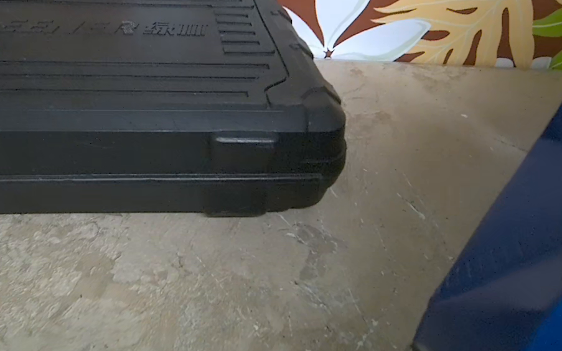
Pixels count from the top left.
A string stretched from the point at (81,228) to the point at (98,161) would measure 51 mm.
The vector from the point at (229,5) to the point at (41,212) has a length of 224 mm.
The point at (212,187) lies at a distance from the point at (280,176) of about 41 mm.
